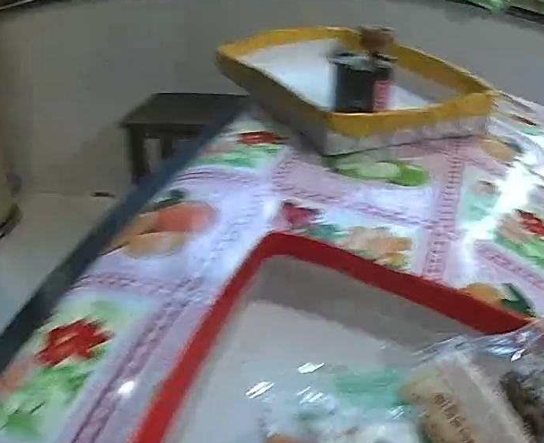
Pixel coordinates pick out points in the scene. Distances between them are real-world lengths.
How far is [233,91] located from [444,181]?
47.94 inches

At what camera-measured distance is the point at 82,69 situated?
62.54 inches

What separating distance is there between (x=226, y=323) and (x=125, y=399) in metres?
0.055

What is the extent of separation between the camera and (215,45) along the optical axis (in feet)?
4.684

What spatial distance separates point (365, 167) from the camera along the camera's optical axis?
0.368 meters

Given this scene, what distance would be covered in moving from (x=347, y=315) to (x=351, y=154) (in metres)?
0.187

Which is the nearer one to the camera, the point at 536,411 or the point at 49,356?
the point at 536,411

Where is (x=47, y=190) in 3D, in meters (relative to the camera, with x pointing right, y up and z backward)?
(-0.957, 0.176, -1.923)

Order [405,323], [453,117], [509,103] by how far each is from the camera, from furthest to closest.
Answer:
[509,103]
[453,117]
[405,323]

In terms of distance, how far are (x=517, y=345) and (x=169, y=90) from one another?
59.59 inches

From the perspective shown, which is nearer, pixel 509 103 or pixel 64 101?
pixel 509 103

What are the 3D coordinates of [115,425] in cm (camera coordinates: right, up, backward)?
(-6.8, -8.0, -18.1)

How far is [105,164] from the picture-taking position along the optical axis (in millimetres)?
1773

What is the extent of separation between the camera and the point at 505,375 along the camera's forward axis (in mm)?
179

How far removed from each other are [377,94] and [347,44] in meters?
0.225

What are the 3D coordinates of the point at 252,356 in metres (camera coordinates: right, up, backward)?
(-0.009, -0.059, -0.207)

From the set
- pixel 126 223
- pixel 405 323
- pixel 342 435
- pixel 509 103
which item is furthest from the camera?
pixel 509 103

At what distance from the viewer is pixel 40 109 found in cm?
171.4

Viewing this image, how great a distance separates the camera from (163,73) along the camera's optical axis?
1.520 m

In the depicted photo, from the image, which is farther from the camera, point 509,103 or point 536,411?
point 509,103

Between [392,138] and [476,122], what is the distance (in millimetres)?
99

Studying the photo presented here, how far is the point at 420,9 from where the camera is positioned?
1.196m

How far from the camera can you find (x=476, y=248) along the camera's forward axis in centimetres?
29.9
